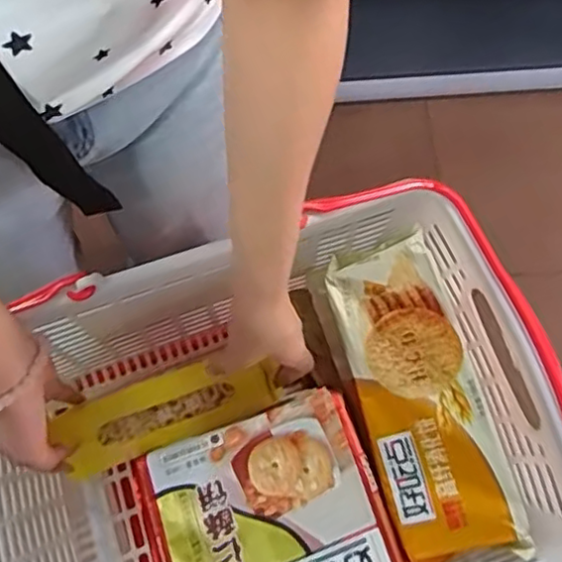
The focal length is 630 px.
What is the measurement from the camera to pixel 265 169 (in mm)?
386

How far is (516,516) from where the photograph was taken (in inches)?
18.99

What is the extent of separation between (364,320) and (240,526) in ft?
0.584

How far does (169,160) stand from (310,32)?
229 millimetres

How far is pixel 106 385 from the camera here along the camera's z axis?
26.36 inches

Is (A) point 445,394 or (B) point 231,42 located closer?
(B) point 231,42

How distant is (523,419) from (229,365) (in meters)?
0.234

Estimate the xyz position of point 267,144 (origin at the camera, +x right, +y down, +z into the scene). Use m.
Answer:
(-0.008, -0.083, 0.372)

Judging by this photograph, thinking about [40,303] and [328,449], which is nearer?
[40,303]

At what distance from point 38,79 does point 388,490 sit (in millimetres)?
388

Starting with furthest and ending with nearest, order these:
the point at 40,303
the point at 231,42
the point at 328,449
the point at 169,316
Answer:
the point at 169,316
the point at 328,449
the point at 40,303
the point at 231,42

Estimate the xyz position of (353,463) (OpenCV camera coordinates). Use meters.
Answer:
(0.056, 0.136, 0.514)

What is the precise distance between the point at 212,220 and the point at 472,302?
269 mm

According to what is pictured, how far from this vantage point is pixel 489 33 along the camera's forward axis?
1069mm

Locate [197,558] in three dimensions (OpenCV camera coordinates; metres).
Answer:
(-0.059, 0.195, 0.496)

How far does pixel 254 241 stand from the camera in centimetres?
41.3

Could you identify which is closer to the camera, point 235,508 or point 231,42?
point 231,42

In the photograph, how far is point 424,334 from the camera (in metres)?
0.508

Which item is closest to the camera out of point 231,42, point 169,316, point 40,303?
point 231,42

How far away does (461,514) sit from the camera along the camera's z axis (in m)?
0.496

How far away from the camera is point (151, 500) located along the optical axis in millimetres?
500

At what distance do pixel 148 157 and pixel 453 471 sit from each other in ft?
1.112

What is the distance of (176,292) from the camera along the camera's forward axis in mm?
550
